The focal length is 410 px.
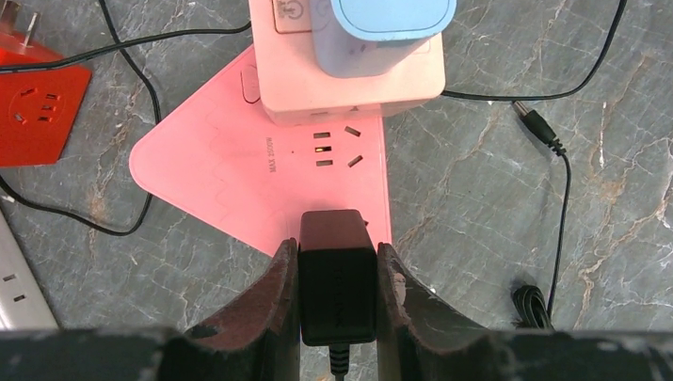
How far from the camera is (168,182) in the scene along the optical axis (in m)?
0.177

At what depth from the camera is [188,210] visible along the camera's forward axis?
17.7 centimetres

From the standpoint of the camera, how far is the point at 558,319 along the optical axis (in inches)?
8.43

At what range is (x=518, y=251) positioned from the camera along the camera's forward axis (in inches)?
8.39

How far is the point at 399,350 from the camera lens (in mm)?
74

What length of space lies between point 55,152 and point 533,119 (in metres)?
0.260

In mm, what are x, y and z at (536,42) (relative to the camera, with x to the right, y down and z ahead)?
(100, -74, 201)

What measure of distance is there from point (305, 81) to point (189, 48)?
0.428 ft

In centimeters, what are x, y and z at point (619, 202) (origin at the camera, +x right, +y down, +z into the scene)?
(14.6, 0.6, 20.4)

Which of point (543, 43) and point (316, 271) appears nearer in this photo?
point (316, 271)

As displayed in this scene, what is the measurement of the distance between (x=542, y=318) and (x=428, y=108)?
125 millimetres

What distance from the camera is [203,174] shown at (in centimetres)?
17.7

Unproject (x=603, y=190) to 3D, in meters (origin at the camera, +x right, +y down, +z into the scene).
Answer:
(0.138, 0.000, 0.204)

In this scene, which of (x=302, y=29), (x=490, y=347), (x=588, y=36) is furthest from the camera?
(x=588, y=36)

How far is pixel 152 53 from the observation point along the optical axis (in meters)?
0.227

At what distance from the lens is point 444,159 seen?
0.213 meters

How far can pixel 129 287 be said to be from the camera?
245 mm

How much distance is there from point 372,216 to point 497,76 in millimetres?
99

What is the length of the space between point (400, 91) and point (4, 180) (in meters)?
0.252

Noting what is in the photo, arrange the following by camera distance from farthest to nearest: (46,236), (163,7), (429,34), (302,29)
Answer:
1. (46,236)
2. (163,7)
3. (302,29)
4. (429,34)

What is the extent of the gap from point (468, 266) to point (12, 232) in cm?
27.1

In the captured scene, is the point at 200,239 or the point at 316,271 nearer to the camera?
the point at 316,271
